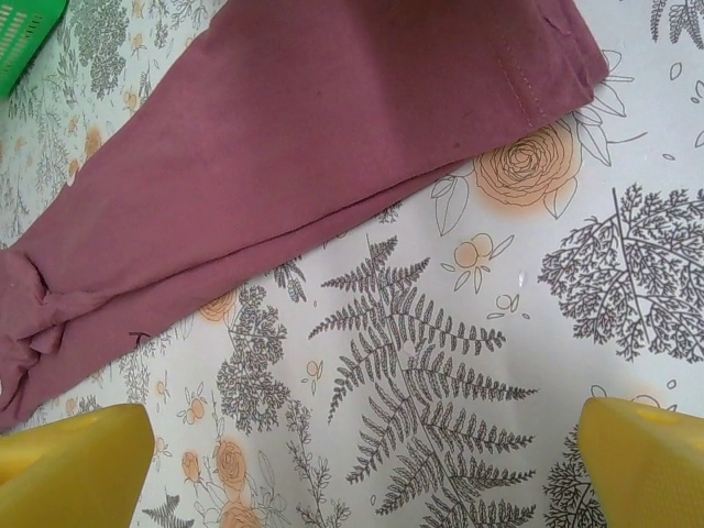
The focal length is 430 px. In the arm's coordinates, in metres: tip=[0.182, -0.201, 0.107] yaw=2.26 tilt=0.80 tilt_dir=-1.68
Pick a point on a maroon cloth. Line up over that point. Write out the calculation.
Maroon cloth: at (309, 112)
Where the gripper would land: (501, 366)
Error right in the picture ~ -0.094 m
Error up in the picture ~ 0.128 m
Picture right, in the arm's axes = (cos(yaw), sin(yaw)) = (cos(2.26), sin(2.26)) = (-0.636, 0.772)
Picture up, in the arm's axes = (-sin(yaw), cos(yaw)) = (-0.772, -0.636)
Move = error right * picture right + error up * picture up = -0.094 * (-0.636, 0.772) + 0.128 * (-0.772, -0.636) = (-0.039, -0.154) m
Target = tip + move = (0.182, -0.201) + (-0.039, -0.154) = (0.143, -0.355) m
Distance to move = sqrt((-0.039)**2 + (-0.154)**2) = 0.159 m
Lined up to begin with (within 0.02 m)? 0.159 >= 0.02, so no
